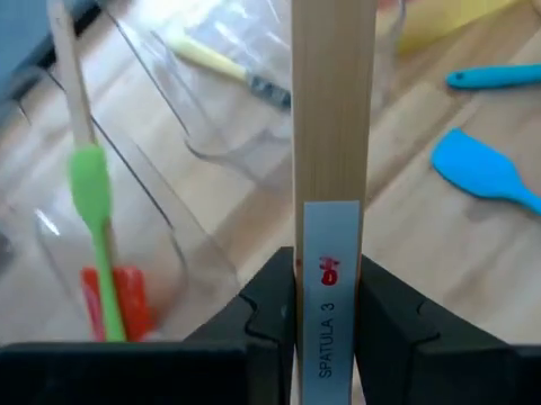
How far away does the spot at <253, 286> sit from the point where this was shot? A rough figure will do. Tell me briefly.
Roughly 8 centimetres.

How far away does the spot at <220, 98> sit from the point where this was shot? A rough figure will do. Tell me briefly.
Depth: 37 centimetres.

What's the camera's distance to the spot at <117, 339>? A rough figure will do. Tell me briefly.
31 centimetres or so.

Tell me the distance from the camera to the spot at <327, 299>. A rough figure will do. Tell me briefly.
Somewhere near 8 centimetres.

depth check: the spot at <416, 106> beyond the spot at <67, 129>?
Nope

